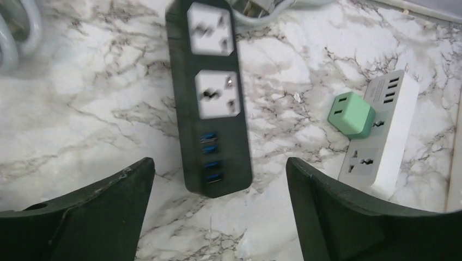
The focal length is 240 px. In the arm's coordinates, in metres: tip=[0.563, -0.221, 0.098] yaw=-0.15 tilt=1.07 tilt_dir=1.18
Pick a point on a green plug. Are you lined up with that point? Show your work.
Green plug: pixel (352, 114)
Where the gripper would land if it went straight down: (208, 163)
Offset right in the picture ≈ 0.178 m
Offset up in the picture ≈ 0.058 m
Picture right, in the arm's axes = (cos(yaw), sin(yaw)) = (cos(-0.15), sin(-0.15)) = (0.989, -0.149)
Picture up, in the arm's axes = (-sin(yaw), cos(yaw)) = (0.149, 0.989)
Move = offset right · picture right + offset up · picture up = 0.178 · (0.989, -0.149) + 0.058 · (0.149, 0.989) = (0.185, 0.031) m
New position = tip + move = (0.563, -0.221) + (0.185, 0.031) = (0.748, -0.190) m
Distance to move = √(0.185² + 0.031²) = 0.188 m
Lined up (within 0.02 m)? 0.188 ≥ 0.02, so no
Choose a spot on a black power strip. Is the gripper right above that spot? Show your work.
Black power strip: pixel (204, 60)
Where the gripper would land if it went straight down: (208, 163)
Offset right in the picture ≈ -0.007 m
Offset up in the picture ≈ 0.077 m
Picture right, in the arm's axes = (cos(yaw), sin(yaw)) = (cos(-0.15), sin(-0.15)) = (0.989, -0.149)
Picture up, in the arm's axes = (-sin(yaw), cos(yaw)) = (0.149, 0.989)
Move = offset right · picture right + offset up · picture up = -0.007 · (0.989, -0.149) + 0.077 · (0.149, 0.989) = (0.005, 0.077) m
New position = tip + move = (0.563, -0.221) + (0.005, 0.077) = (0.568, -0.144) m
Distance to move = √(0.005² + 0.077²) = 0.077 m
Lined up (within 0.02 m)? 0.077 ≥ 0.02, so no
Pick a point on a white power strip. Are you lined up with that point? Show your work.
White power strip: pixel (369, 171)
Where the gripper would land if it went straight down: (208, 163)
Offset right in the picture ≈ 0.187 m
Offset up in the picture ≈ -0.007 m
Picture right, in the arm's axes = (cos(yaw), sin(yaw)) = (cos(-0.15), sin(-0.15)) = (0.989, -0.149)
Picture up, in the arm's axes = (-sin(yaw), cos(yaw)) = (0.149, 0.989)
Move = offset right · picture right + offset up · picture up = 0.187 · (0.989, -0.149) + (-0.007) · (0.149, 0.989) = (0.184, -0.035) m
New position = tip + move = (0.563, -0.221) + (0.184, -0.035) = (0.747, -0.256) m
Distance to move = √(0.184² + (-0.035)²) = 0.187 m
Lined up (within 0.02 m)? 0.187 ≥ 0.02, so no
